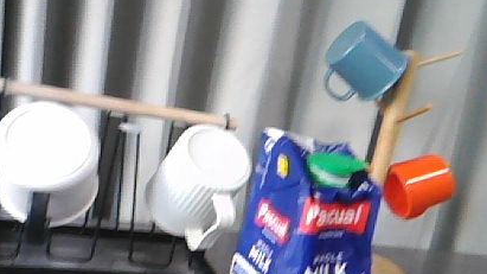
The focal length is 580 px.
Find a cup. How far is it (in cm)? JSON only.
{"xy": [370, 64], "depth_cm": 65.8}
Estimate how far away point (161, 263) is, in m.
0.632
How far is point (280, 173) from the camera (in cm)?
36.8
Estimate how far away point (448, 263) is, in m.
0.865
